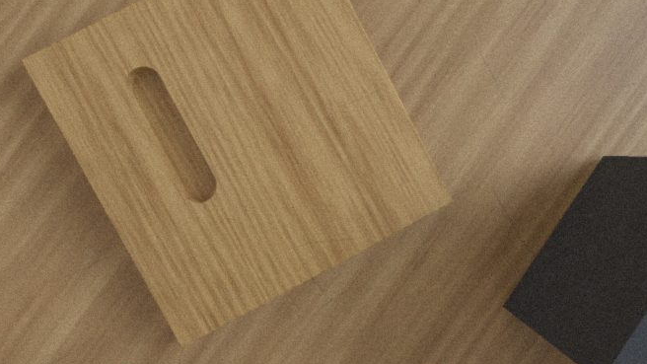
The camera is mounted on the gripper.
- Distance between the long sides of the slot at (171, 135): 0.013 m
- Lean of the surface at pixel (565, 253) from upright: 0°
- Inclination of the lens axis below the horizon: 86°
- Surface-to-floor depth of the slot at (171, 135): 0.007 m
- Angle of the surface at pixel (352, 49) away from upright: 90°
